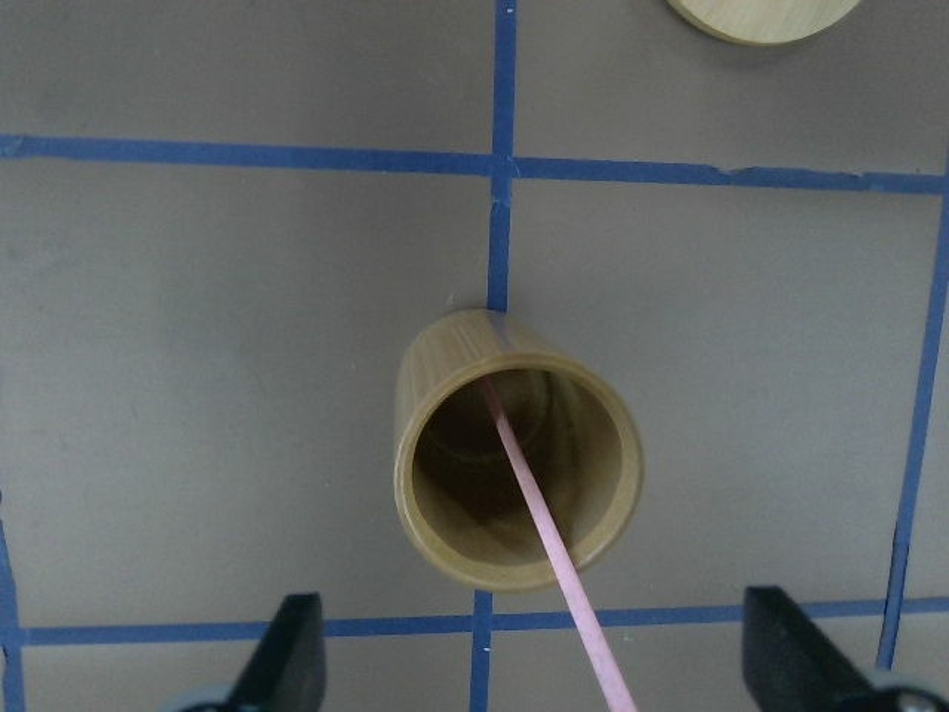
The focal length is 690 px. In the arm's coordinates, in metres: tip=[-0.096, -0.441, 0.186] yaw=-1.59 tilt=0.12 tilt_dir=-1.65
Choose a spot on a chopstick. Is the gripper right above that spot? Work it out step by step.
Chopstick: pixel (550, 539)
Going straight down, the gripper lands at: (460, 431)
Offset right in the image ≈ 0.021 m
Offset up in the image ≈ -0.014 m
Image right, in the arm's axes = (cos(yaw), sin(yaw)) = (cos(-1.59), sin(-1.59)) = (-0.019, -1.000)
Image up, in the arm's axes = (-sin(yaw), cos(yaw)) = (1.000, -0.019)
Move = offset right × image right + offset up × image up = 0.021 × (-0.019, -1.000) + (-0.014) × (1.000, -0.019) = (-0.014, -0.021) m
New position = tip + move = (-0.096, -0.441) + (-0.014, -0.021) = (-0.110, -0.462) m
Distance to move = √((-0.014)² + (-0.021)²) = 0.025 m
Lined up (within 0.02 m)? 0.025 ≥ 0.02, so no
